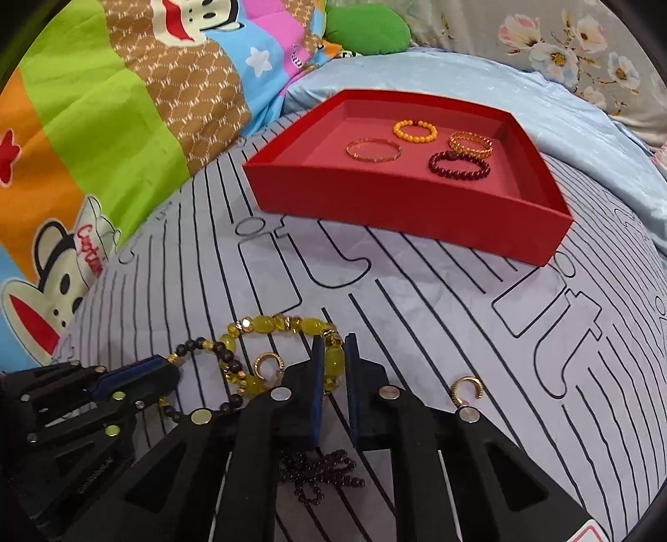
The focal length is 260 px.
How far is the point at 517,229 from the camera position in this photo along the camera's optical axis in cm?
13.3

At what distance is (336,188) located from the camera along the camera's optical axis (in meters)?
0.17

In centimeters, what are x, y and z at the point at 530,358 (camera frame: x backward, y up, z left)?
(-11.5, -4.6, -11.6)

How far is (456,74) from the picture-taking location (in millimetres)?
418

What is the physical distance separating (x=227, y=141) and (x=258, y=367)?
13.47 inches

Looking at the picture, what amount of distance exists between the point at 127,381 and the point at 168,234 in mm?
170

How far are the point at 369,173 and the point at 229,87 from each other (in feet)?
1.05

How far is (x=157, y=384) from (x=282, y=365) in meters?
0.08

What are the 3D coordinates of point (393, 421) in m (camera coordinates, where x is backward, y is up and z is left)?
(-0.070, -0.044, -0.018)

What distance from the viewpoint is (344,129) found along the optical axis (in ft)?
1.00

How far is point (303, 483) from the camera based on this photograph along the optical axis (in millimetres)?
96

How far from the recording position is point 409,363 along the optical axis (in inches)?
5.08

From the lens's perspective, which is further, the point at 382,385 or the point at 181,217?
the point at 181,217

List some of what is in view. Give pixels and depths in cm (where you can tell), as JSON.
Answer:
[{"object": "yellow bracelet", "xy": [267, 324]}, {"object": "small gold hoop", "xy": [267, 365]}, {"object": "pale blue pillow", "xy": [480, 79]}, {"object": "red tray", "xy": [396, 213], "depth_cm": 16.5}]

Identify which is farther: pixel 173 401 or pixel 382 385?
pixel 173 401

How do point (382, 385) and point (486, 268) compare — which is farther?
point (486, 268)

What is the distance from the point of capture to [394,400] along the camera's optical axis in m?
0.07

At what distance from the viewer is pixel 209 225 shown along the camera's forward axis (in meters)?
0.22
